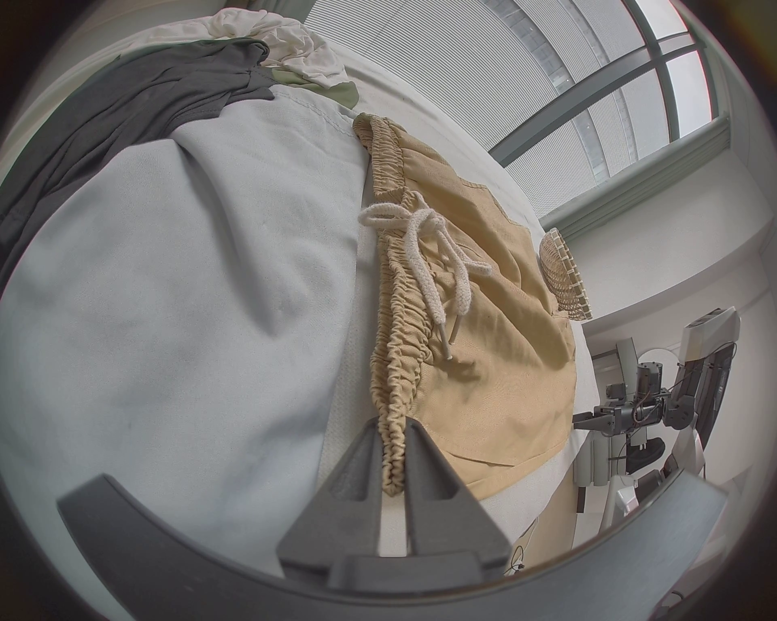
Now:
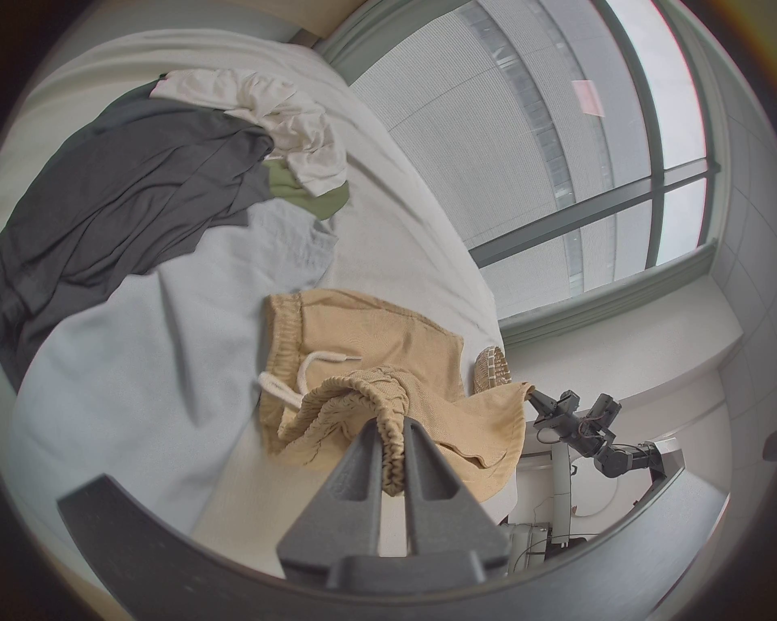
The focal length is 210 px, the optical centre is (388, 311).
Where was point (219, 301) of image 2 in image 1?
[266, 157]
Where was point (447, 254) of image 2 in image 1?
[471, 150]
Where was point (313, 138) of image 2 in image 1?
[304, 42]
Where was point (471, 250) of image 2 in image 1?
[488, 152]
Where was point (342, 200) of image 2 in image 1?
[354, 97]
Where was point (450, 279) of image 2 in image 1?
[485, 172]
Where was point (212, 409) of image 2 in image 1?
[293, 299]
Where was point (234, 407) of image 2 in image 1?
[326, 293]
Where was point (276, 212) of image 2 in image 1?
[298, 91]
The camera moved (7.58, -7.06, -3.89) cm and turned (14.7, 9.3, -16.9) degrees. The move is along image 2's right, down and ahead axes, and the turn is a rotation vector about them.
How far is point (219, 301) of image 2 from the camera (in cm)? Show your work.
Match in image 1: (266, 157)
Lens distortion: too large to triangulate
Depth ≈ 13.9 cm
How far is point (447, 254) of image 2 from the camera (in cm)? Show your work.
Match in image 1: (471, 150)
Lens distortion: too large to triangulate
Depth ≈ 77.8 cm
